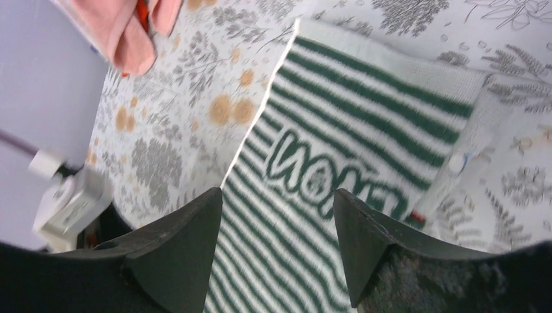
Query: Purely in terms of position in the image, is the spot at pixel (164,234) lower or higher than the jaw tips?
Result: Lower.
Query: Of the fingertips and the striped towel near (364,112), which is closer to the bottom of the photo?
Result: The fingertips.
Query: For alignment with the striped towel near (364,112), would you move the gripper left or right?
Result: Right.
